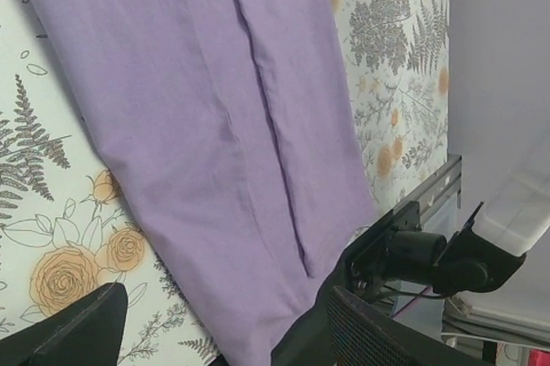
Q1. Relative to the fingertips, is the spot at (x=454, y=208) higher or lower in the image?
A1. Higher

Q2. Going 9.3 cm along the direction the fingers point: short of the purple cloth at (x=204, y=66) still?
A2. Yep

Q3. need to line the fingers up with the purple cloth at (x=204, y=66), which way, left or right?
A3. Left

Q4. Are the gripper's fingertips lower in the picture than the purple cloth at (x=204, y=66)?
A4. Yep

